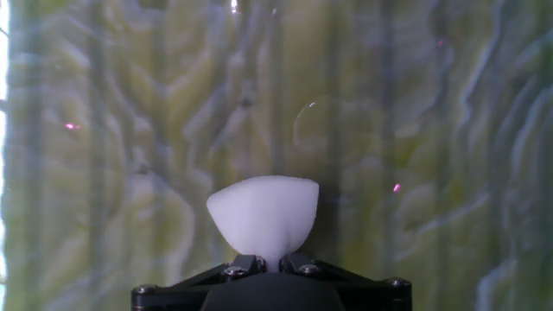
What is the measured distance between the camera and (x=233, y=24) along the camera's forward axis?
0.27 metres

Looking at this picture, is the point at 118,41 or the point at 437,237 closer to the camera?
the point at 118,41

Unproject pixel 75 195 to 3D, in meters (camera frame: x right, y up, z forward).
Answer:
(-0.133, -0.029, 0.257)

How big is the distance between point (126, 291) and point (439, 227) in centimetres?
22.1

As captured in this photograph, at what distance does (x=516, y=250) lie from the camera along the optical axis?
0.29 m

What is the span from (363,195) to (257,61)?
120mm

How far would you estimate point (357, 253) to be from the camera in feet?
0.91

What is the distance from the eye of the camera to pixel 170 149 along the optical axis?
26.3cm

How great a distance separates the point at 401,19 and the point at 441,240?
0.529 feet

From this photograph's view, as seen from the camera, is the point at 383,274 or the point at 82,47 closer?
the point at 82,47

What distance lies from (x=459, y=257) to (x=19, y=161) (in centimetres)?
30.8

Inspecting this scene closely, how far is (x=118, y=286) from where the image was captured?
25.9 cm

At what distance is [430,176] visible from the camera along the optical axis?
282 mm

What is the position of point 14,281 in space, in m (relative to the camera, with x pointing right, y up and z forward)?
(-0.171, -0.084, 0.252)

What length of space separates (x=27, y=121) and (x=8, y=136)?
1.5 cm

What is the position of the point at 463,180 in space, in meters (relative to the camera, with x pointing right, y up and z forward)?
(0.134, -0.021, 0.285)

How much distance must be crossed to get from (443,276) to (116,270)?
22.8cm

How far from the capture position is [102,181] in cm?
25.9

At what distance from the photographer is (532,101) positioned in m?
0.29

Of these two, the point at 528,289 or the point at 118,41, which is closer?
the point at 118,41

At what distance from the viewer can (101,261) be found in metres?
0.26
